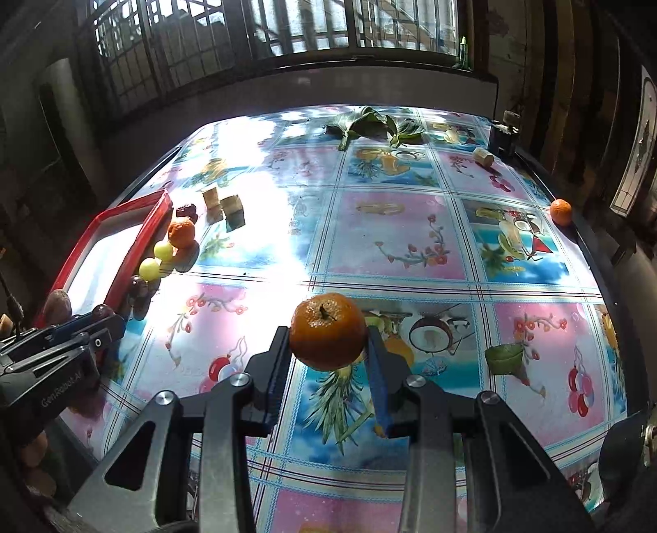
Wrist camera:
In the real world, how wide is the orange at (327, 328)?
33 millimetres
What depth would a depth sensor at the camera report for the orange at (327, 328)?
99 millimetres
